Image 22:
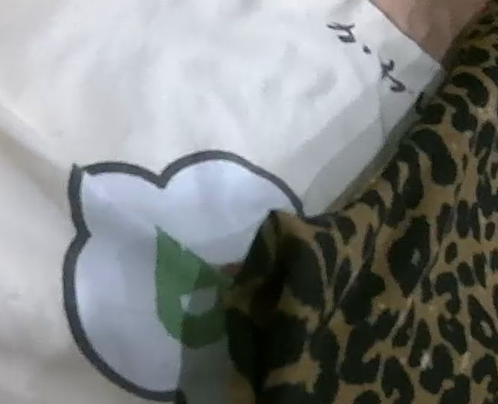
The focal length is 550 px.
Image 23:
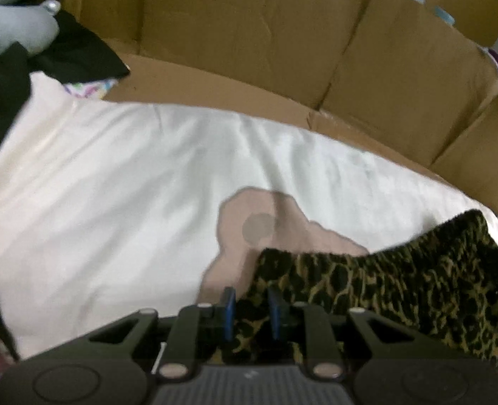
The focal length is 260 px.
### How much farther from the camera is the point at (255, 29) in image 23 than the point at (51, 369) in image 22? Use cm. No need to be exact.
12 cm.

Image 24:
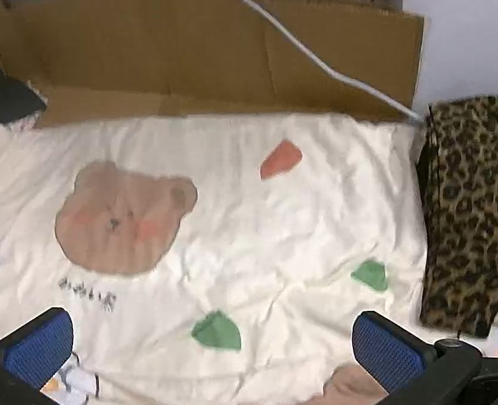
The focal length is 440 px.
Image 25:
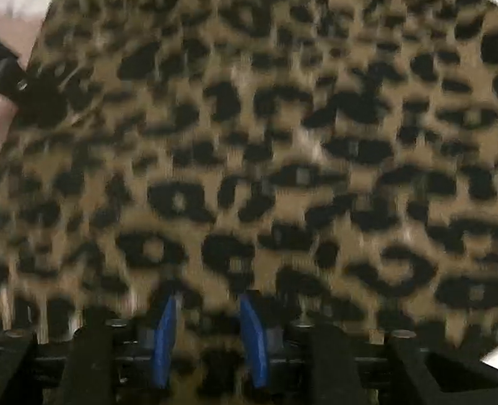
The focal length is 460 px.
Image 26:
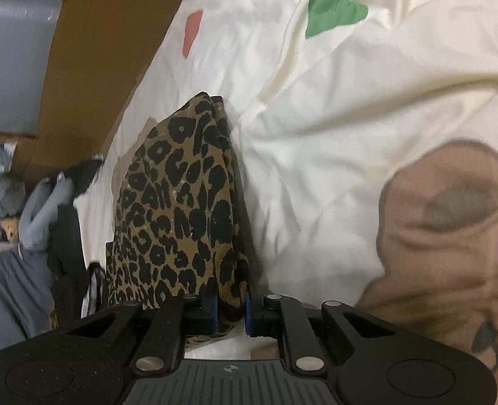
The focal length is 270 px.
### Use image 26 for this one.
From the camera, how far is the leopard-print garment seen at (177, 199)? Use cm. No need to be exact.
Approximately 20 cm.

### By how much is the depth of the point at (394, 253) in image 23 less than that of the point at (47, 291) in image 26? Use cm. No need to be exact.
44 cm.

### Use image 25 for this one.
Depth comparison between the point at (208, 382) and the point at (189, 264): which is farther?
The point at (189, 264).

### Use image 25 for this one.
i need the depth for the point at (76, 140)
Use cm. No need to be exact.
Approximately 24 cm.

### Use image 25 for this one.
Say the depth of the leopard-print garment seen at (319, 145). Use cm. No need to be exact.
Approximately 21 cm.

